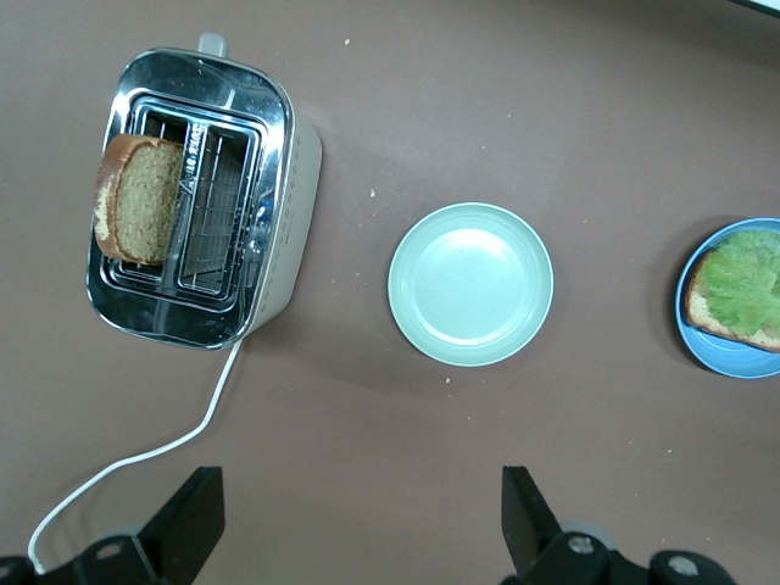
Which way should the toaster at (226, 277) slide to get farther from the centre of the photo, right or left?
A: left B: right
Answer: A
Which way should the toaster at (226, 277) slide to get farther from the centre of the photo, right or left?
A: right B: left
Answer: B
